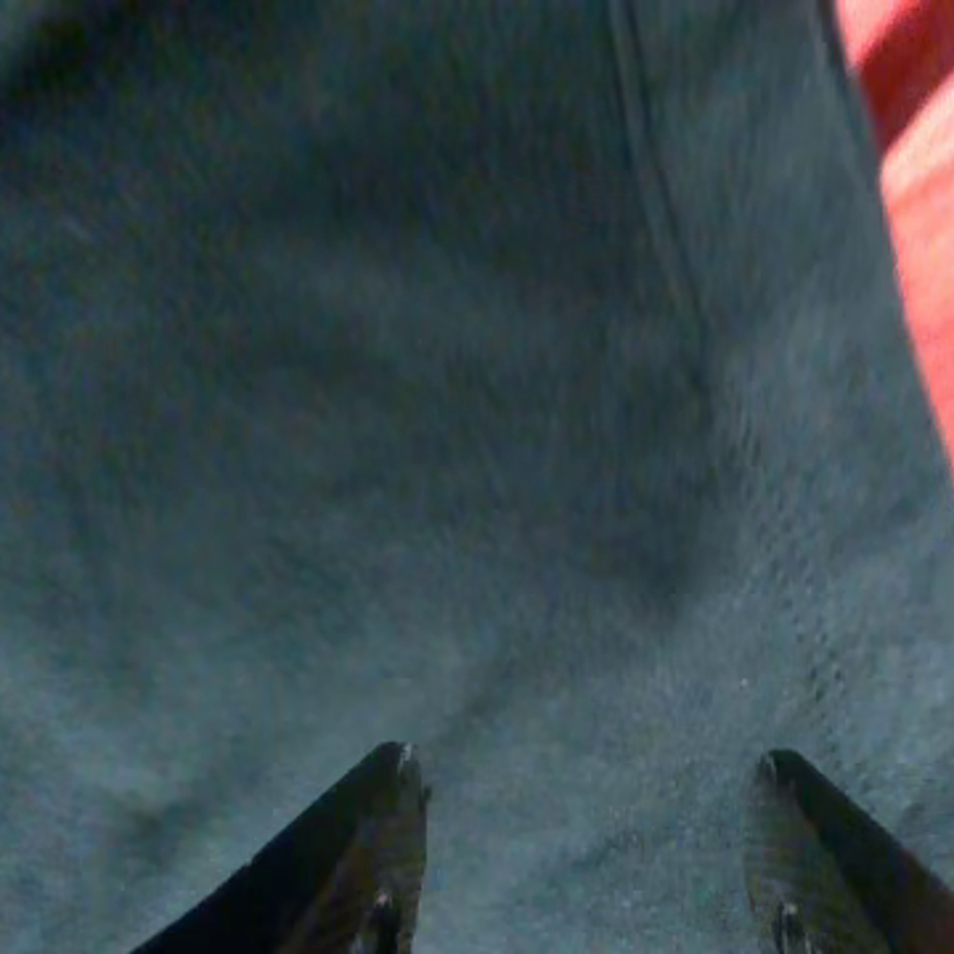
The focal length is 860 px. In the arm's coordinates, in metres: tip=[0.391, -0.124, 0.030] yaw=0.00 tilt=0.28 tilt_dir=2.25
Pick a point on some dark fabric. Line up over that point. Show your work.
Dark fabric: pixel (335, 401)
Where the gripper would land: (628, 651)
Gap right in the picture ≈ -0.046 m
Gap up in the picture ≈ 0.037 m
Picture right, in the arm's axes = (cos(yaw), sin(yaw)) = (cos(0.00), sin(0.00)) = (1.000, 0.000)
Picture up, in the arm's axes = (-sin(yaw), cos(yaw)) = (0.000, 1.000)
Move = gap right × picture right + gap up × picture up = -0.046 × (1.000, 0.000) + 0.037 × (0.000, 1.000) = (-0.046, 0.037) m
Target = tip + move = (0.391, -0.124) + (-0.046, 0.037) = (0.345, -0.087) m
Length of the move = √((-0.046)² + 0.037²) = 0.059 m
Lined up to begin with (within 0.02 m)? 0.059 ≥ 0.02, so no
